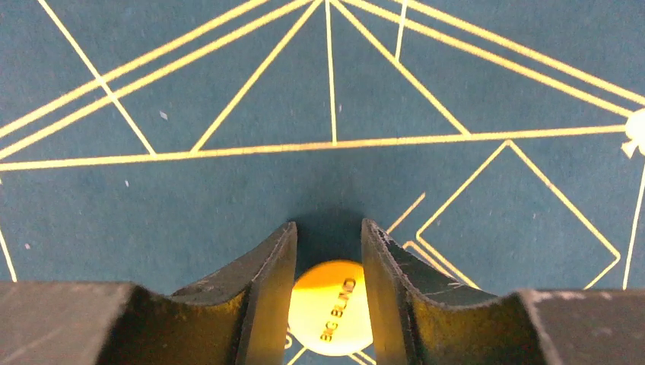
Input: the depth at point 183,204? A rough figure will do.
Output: Approximately 6 inches.
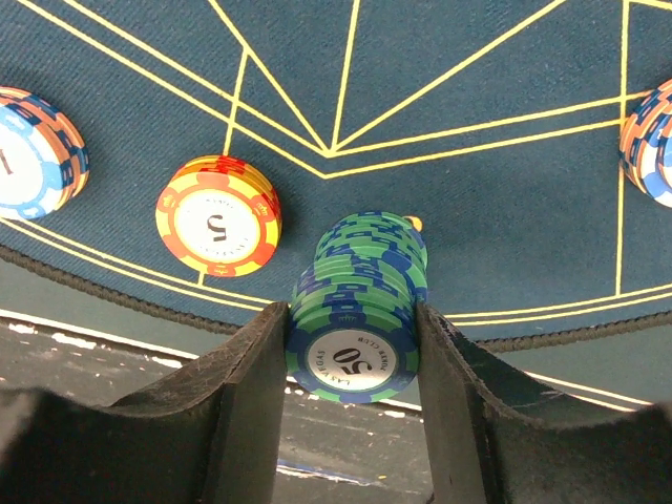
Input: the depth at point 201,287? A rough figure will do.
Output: Approximately 7 inches.
